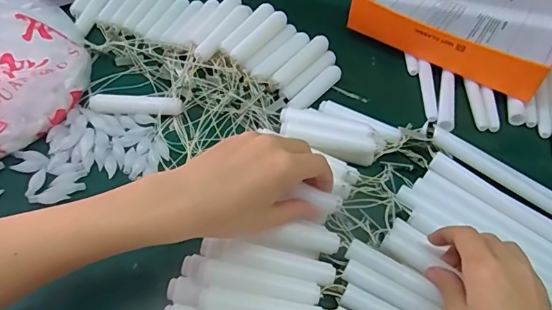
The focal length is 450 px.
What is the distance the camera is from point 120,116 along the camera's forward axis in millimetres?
463

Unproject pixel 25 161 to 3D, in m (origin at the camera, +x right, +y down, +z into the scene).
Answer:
(-0.234, 0.006, 0.423)

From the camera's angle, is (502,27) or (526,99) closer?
(526,99)

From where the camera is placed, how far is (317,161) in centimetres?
33.4

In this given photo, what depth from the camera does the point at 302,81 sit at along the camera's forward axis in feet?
1.617

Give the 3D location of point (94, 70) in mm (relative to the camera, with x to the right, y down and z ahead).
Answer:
(-207, -97, 516)

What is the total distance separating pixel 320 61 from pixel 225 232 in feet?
0.877

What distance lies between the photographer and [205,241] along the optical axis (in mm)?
362

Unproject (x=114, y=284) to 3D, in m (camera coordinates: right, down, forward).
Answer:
(-0.128, 0.103, 0.359)

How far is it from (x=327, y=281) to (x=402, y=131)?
0.176 metres

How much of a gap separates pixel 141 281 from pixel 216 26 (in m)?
0.285

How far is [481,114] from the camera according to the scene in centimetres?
48.5

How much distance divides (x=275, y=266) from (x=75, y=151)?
22.7cm

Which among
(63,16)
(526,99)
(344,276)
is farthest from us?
(63,16)

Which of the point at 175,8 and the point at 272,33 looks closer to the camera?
the point at 272,33

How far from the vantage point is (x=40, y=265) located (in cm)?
27.4

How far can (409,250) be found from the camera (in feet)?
1.166

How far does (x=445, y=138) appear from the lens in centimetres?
44.7

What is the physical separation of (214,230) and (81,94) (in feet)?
0.851

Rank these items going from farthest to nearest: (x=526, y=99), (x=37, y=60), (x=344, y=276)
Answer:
1. (x=526, y=99)
2. (x=37, y=60)
3. (x=344, y=276)

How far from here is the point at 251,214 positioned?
0.315m

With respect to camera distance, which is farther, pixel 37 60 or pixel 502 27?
pixel 502 27

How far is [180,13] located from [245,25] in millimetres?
110
